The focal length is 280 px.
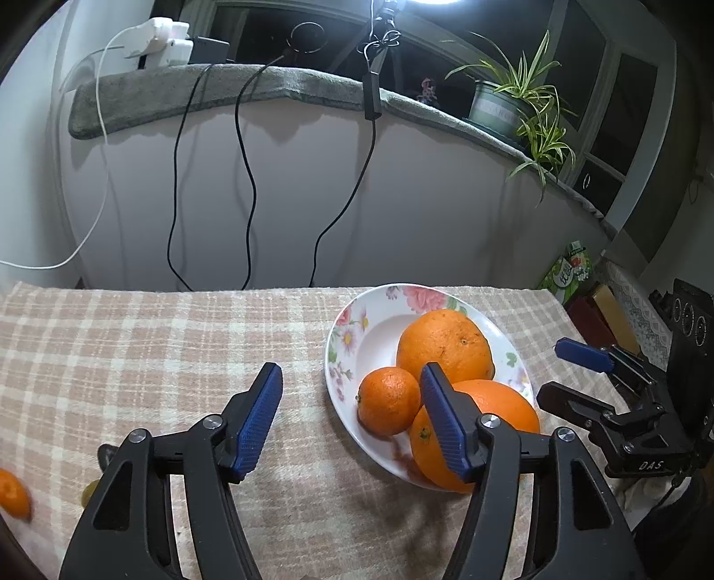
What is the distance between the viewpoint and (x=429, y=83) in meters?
0.819

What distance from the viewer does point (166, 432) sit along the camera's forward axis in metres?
0.127

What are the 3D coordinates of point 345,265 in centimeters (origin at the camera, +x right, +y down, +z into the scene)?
(-1.1, -5.7, 48.7)

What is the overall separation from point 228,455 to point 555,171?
0.470 meters

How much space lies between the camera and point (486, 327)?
0.782ft

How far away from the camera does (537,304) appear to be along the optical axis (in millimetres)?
370

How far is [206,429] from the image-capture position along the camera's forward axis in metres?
0.068

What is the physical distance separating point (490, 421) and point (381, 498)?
112 mm

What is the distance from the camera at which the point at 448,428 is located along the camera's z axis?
0.260ft

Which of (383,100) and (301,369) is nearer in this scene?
(301,369)

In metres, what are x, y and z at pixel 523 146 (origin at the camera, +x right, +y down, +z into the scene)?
(0.342, -0.301, 0.408)

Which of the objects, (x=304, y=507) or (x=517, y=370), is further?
(x=517, y=370)

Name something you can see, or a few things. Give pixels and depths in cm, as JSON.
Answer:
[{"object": "spider plant", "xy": [522, 106], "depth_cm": 35.2}]

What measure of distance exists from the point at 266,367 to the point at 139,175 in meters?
0.350

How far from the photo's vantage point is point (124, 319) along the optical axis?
16.8cm

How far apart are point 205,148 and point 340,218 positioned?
0.756 ft

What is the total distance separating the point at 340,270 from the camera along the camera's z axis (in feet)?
1.615

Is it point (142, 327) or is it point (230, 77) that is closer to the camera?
point (142, 327)
